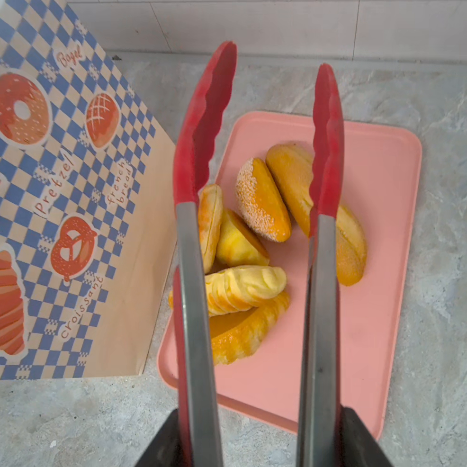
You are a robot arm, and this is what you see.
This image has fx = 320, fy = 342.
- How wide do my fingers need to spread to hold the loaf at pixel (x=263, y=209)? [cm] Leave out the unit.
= 5.2
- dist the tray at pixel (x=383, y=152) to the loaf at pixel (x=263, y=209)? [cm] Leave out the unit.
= 19.1
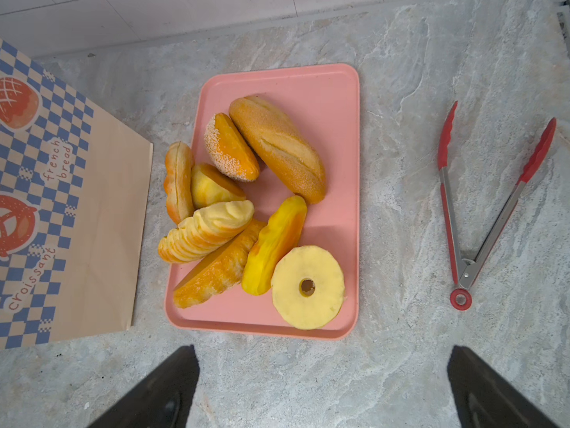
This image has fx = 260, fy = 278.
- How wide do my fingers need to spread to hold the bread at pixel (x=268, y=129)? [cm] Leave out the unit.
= 5.9
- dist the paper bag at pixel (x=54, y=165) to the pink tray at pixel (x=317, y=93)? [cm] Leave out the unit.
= 33.8
